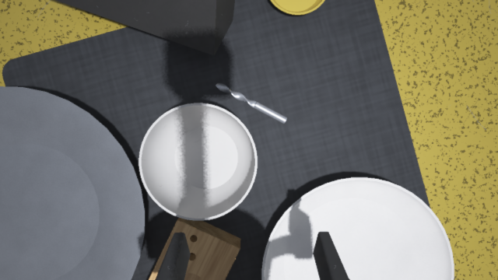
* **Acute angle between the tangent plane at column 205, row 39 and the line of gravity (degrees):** 29
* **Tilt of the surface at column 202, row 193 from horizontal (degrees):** 44
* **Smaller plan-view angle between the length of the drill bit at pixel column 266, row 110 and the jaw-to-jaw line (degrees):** 28
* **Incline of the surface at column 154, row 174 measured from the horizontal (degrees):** 75
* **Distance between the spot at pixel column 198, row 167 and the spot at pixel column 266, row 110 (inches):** 3
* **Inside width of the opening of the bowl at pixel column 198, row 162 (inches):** 3
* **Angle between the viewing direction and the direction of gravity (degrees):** 2
